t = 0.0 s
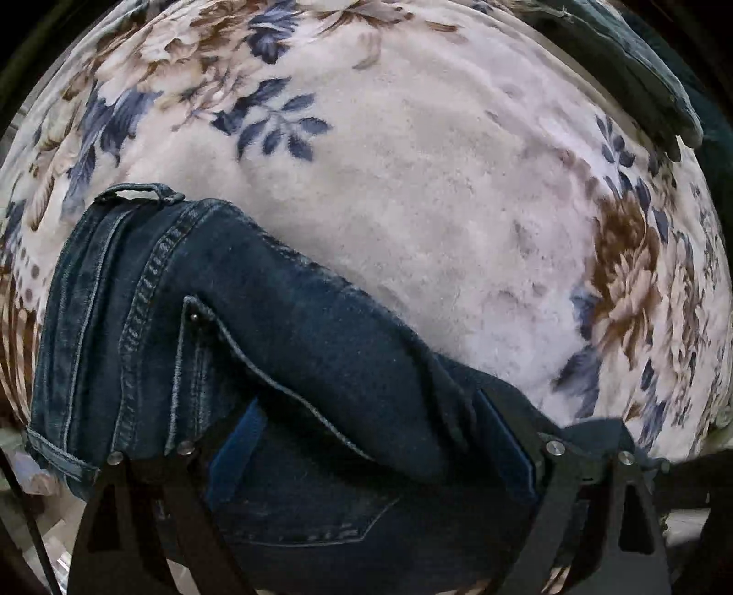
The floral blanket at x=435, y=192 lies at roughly 12.9 centimeters from the camera.
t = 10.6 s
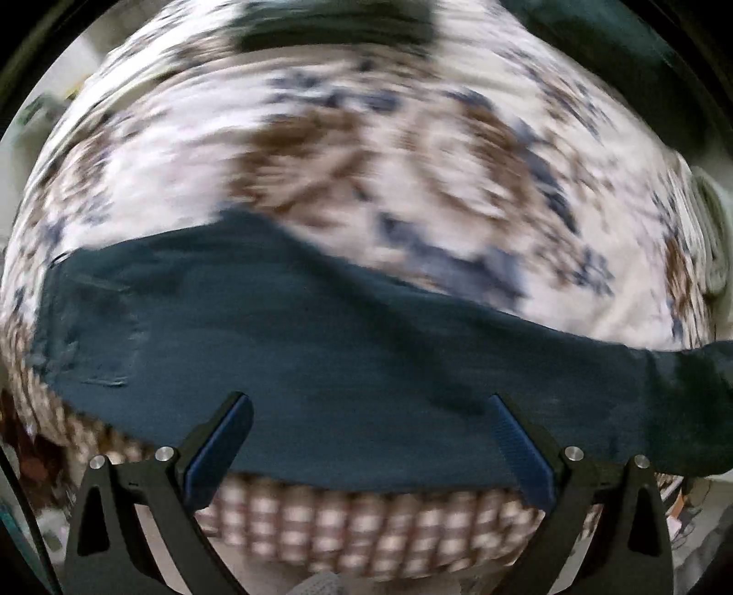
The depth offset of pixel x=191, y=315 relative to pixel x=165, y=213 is -3.7 centimeters.
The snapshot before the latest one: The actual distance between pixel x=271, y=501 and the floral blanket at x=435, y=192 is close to 16.2 centimeters.
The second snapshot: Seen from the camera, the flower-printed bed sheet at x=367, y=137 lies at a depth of 22.2 centimeters.
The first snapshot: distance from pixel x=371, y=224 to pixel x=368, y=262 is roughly 1.9 centimeters
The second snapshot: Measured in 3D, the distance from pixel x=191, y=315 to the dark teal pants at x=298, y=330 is 8.3 centimeters.
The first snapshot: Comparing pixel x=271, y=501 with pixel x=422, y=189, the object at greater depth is pixel x=422, y=189.
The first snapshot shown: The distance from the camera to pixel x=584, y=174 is 13.9 centimeters.
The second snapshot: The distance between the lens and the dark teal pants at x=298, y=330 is 18.2 centimeters.
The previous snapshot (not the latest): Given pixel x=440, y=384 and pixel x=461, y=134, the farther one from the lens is pixel x=461, y=134.
